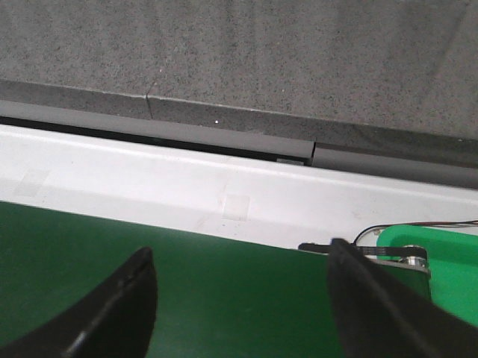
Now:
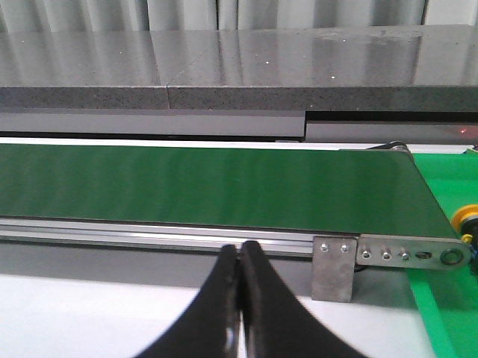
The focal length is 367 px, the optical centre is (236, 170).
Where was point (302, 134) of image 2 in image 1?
[309, 156]
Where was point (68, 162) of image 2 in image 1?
[20, 249]
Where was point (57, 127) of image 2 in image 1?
[21, 117]
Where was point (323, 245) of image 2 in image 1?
out of view
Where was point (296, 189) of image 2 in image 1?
[281, 346]
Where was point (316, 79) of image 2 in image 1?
[334, 98]
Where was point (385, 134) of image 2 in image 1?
[407, 170]
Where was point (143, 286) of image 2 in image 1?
out of view
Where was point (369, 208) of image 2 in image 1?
out of view
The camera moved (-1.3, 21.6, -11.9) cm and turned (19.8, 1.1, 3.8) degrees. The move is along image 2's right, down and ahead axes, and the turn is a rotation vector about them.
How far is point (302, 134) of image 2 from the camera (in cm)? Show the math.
In image 1: (309, 156)
Lens distortion: small
Without the rotation = (309, 156) rotated by (-19.8, -1.1, -3.8) degrees = (308, 281)
Shift in y = 281 - 134 = 147 px
Pixels from centre = 281 - 170 = 111 px
Depth = (focal length × move down - pixels from centre × move ahead) / shift = (367 × 21.6 - 111 × (-11.9)) / 147 = (7927.2 - (-1320.9)) / 147 = 9248.1 / 147 = 62.9 cm
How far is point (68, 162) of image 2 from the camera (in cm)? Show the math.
In image 1: (20, 249)
Lens distortion: small
Without the rotation = (20, 249) rotated by (-19.8, -1.1, -3.8) degrees = (-14, 419)
Shift in y = 419 - 162 = 257 px
Pixels from centre = 419 - 170 = 249 px
Depth = (focal length × move down - pixels from centre × move ahead) / shift = (367 × 21.6 - 249 × (-11.9)) / 257 = (7927.2 - (-2963.1)) / 257 = 10890.3 / 257 = 42.4 cm
